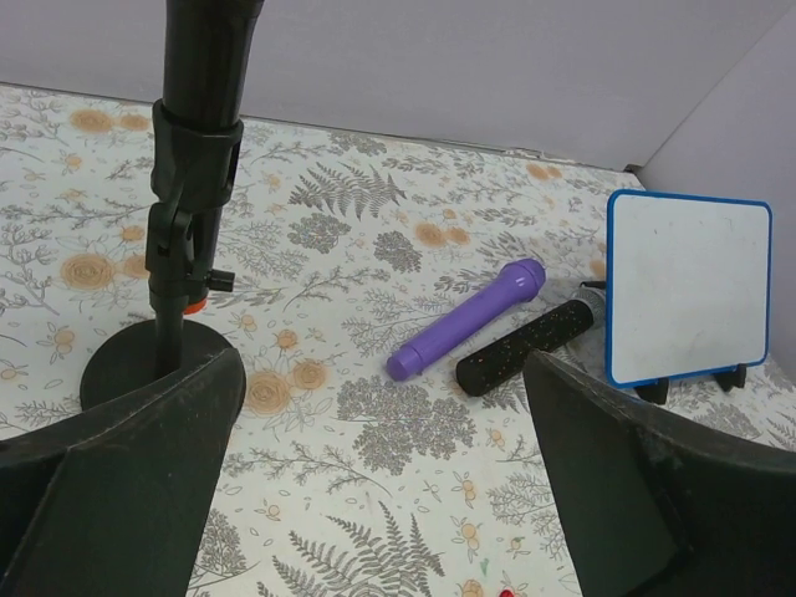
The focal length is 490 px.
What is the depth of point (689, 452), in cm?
7.4
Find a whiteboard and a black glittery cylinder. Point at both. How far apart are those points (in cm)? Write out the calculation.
Whiteboard: at (689, 258), depth ≈ 55.8 cm
Black glittery cylinder: at (499, 361), depth ≈ 46.1 cm
Difference in the image plane ≈ 26.6 cm
Depth difference = 55.8 - 46.1 = 9.7 cm
Distance = √(difference in the image plane² + depth difference²) = √(26.6² + 9.7²) = 28.3 cm
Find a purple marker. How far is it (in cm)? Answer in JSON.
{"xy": [518, 282], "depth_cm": 53.2}
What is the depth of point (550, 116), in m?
0.781
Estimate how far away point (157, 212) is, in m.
0.244
